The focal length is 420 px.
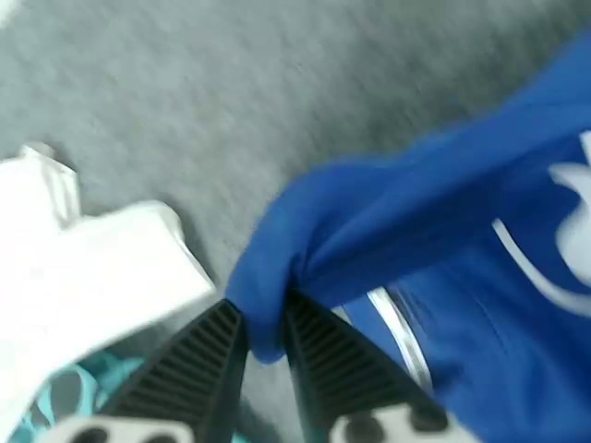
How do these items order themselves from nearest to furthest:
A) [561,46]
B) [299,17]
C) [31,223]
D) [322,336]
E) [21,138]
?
1. [322,336]
2. [561,46]
3. [299,17]
4. [31,223]
5. [21,138]

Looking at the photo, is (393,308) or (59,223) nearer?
(393,308)

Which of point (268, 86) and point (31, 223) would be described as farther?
point (31, 223)

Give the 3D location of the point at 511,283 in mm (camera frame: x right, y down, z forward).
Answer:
(100, 28, 192)

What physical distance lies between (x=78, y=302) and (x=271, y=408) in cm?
12.6

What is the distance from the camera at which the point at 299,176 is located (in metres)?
0.236

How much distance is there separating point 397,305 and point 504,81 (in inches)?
4.87

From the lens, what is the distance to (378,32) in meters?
0.225

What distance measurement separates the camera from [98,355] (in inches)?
10.23

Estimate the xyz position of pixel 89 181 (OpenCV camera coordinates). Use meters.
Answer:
(-0.133, -0.027, 0.272)

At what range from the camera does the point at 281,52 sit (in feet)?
0.781

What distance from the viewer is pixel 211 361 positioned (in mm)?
97

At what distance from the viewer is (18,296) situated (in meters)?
0.237

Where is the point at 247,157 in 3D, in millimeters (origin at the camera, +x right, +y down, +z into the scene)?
(-27, -38, 244)

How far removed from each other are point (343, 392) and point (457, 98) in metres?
0.178

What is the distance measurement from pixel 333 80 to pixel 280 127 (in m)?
0.039

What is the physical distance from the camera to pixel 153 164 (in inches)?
10.22

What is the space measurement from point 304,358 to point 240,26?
0.688 feet

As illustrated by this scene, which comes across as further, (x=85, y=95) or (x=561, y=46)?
(x=85, y=95)

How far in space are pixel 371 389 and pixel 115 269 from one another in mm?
191

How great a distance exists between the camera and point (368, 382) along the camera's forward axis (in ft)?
0.289

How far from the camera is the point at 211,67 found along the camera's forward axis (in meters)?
0.249

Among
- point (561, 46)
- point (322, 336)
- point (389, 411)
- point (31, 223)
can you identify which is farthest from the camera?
point (31, 223)
